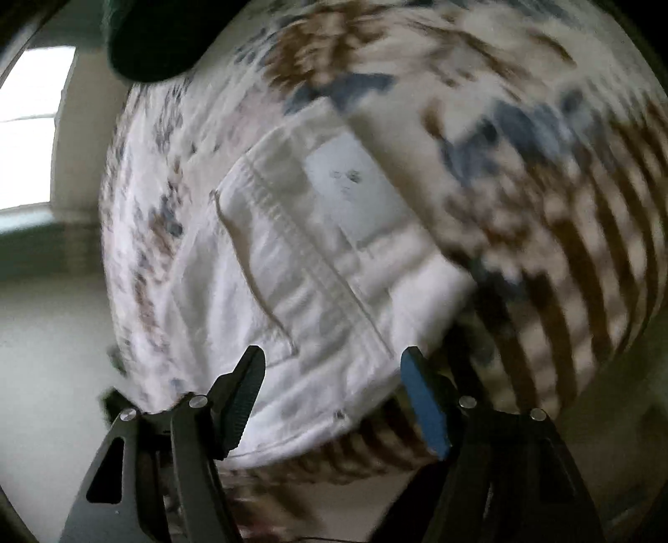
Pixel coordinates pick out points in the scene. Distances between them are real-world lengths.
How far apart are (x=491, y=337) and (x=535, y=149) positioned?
12.2 cm

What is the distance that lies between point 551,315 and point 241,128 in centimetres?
32.7

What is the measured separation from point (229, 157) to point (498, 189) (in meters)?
0.265

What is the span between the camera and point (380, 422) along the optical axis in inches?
8.04

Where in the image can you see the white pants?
(292, 272)

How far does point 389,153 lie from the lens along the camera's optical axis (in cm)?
16.2

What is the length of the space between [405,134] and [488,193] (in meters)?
0.069

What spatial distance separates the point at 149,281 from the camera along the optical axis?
0.486 m

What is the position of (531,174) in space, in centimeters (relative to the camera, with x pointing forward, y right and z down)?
(10.9, 11.9, -6.5)

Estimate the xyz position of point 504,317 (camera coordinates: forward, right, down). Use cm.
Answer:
(13.3, 10.6, 2.2)

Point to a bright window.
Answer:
[29, 125]

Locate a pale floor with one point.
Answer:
[50, 334]

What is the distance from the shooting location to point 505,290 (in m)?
0.132

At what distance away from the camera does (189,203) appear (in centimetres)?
31.7

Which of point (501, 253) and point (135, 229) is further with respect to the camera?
point (135, 229)

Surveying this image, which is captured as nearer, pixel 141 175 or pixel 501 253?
pixel 501 253

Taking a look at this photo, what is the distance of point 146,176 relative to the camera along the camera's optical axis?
1.542ft

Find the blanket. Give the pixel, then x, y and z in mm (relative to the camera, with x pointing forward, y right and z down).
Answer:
(542, 208), at (109, 124, -44)

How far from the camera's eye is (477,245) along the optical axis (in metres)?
0.139

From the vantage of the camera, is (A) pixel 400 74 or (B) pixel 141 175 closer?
(A) pixel 400 74

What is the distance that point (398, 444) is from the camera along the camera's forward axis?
0.197 meters
